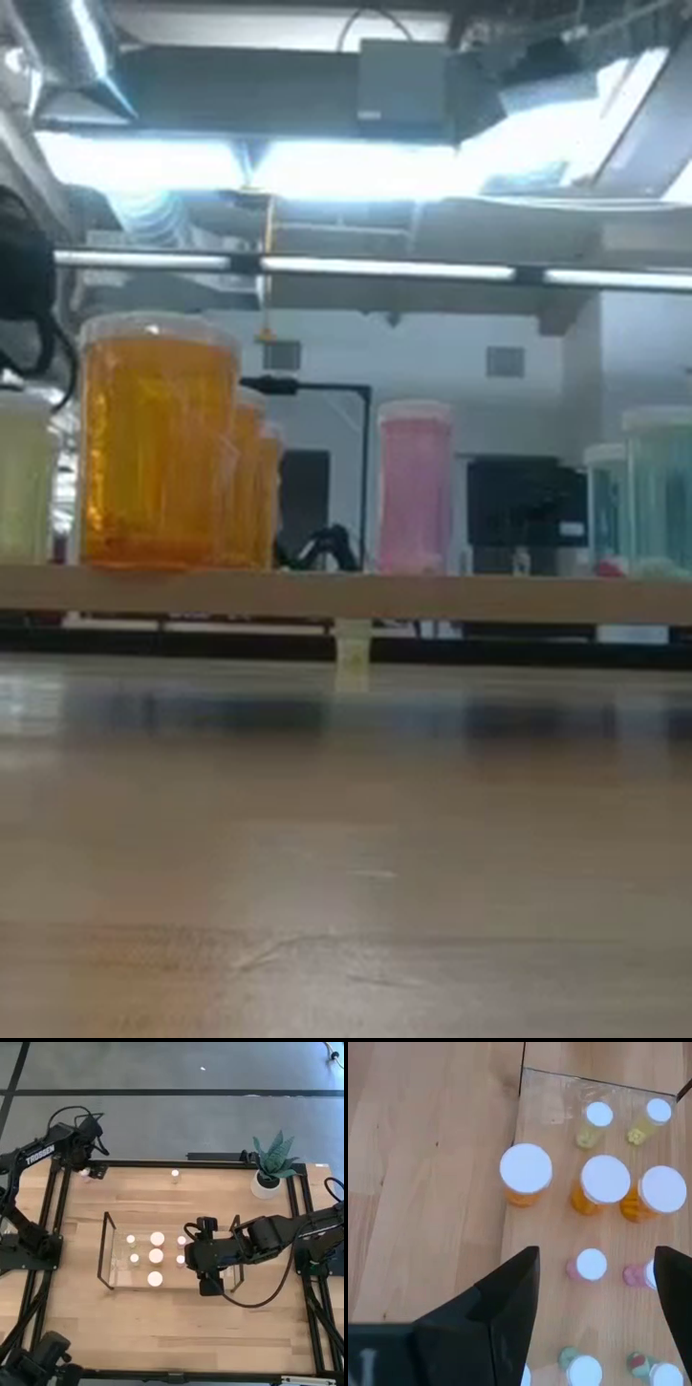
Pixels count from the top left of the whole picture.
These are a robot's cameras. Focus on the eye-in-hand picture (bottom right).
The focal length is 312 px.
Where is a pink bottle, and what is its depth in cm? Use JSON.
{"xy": [591, 1265], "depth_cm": 26.3}
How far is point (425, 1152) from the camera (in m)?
0.37
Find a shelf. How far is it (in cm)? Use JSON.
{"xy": [544, 1085], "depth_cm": 36.7}
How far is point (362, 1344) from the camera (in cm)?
3.5
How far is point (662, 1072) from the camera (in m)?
0.46
